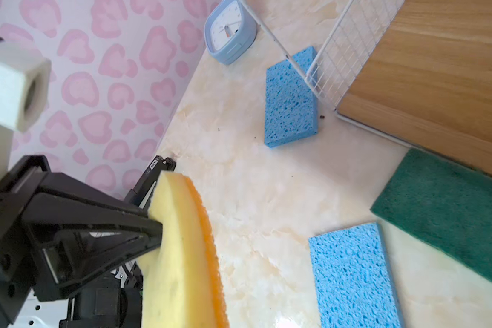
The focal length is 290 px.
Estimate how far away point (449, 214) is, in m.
0.24
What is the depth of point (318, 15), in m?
0.42
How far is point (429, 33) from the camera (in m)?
0.30
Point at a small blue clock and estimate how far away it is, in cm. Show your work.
Pixel: (231, 28)
Opposite edges: (208, 50), (247, 12)
Span in the image = √((247 − 208)² + (50 − 12)²) = 54 px
True span ≈ 9.1 cm
Distance = focal length × true span / span in the image = 290 × 9.1 / 54 = 48.9 cm
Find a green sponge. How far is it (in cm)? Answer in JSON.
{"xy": [487, 222], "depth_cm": 22.7}
